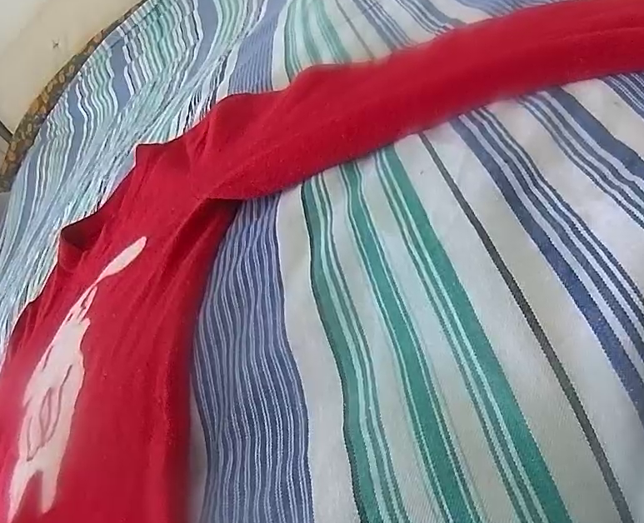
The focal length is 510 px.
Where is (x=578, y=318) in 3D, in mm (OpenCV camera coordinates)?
(66, 13, 121)

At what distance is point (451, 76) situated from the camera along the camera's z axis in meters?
0.225

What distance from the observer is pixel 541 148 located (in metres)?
0.173

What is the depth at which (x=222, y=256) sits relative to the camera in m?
0.260

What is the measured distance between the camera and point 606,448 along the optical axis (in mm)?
95

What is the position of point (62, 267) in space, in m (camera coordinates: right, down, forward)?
(-0.277, -0.011, 0.500)

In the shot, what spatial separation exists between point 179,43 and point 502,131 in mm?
1295

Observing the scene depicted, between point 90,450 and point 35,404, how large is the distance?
163 mm

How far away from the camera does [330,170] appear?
250mm

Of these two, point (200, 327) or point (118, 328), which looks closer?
point (200, 327)

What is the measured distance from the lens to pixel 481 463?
0.112 metres

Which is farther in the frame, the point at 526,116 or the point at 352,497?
the point at 526,116

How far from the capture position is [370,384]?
0.150 m

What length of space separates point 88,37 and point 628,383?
1867 millimetres

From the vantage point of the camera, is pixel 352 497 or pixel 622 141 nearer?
pixel 352 497

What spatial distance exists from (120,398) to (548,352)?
0.645 ft

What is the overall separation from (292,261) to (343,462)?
10.0 cm

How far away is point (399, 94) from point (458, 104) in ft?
0.103

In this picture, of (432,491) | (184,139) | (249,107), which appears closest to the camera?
(432,491)

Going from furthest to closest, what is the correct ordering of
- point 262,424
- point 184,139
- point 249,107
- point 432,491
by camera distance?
point 184,139 > point 249,107 > point 262,424 > point 432,491

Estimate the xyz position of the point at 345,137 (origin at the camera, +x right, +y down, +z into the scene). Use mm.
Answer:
(9, -60, 246)

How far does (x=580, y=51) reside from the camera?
0.637 ft

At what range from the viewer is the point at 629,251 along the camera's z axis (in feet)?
0.406
